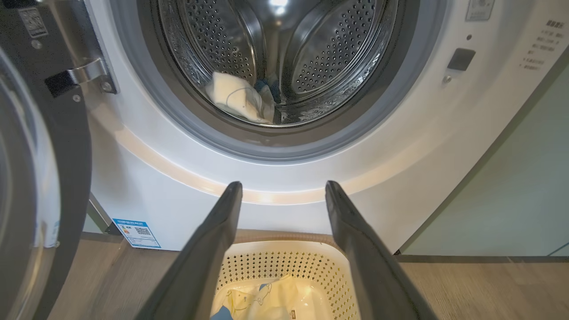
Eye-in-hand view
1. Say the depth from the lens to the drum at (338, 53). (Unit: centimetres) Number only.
56.1
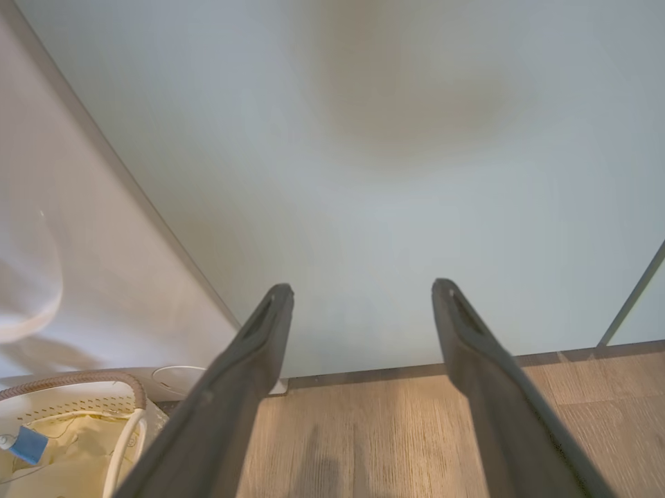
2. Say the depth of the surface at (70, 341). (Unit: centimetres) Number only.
39.9
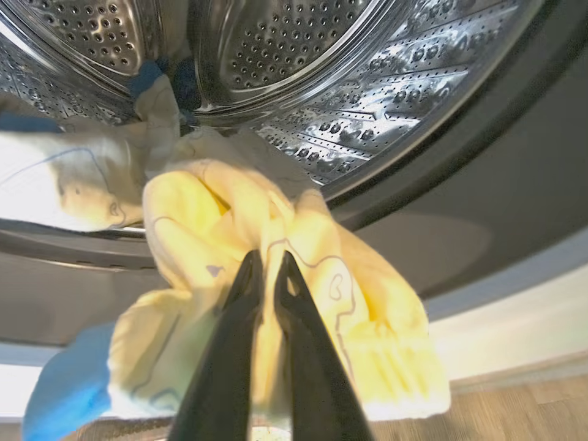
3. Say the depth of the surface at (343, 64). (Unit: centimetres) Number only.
38.5
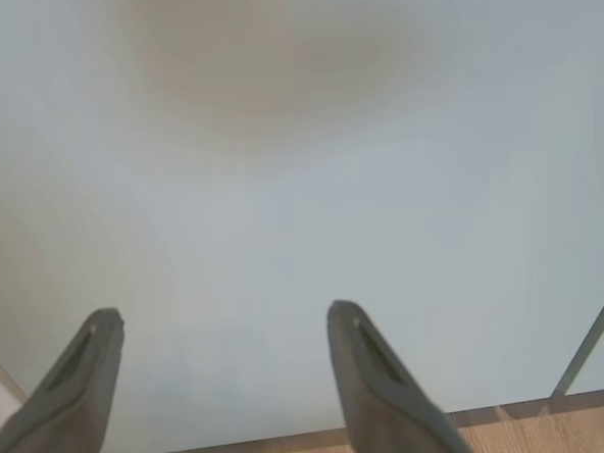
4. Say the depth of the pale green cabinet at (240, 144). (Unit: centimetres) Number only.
22.0
